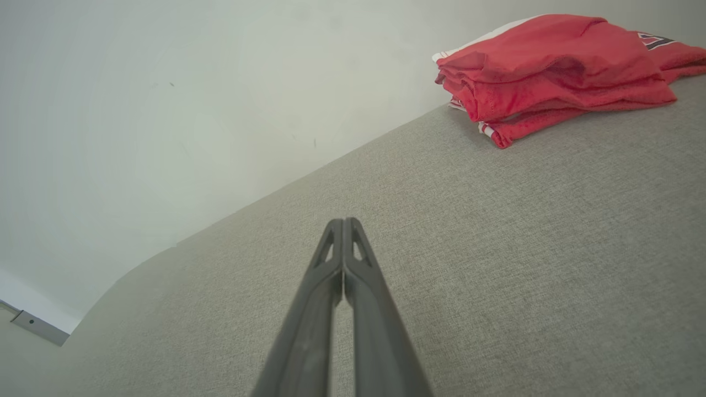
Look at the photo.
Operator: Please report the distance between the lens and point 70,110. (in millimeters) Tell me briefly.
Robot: Approximately 558 millimeters.
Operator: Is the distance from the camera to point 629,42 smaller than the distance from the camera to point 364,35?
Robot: Yes
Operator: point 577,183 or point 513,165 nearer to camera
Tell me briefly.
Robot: Point 577,183.
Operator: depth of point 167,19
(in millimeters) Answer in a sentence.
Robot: That's 483 millimeters.
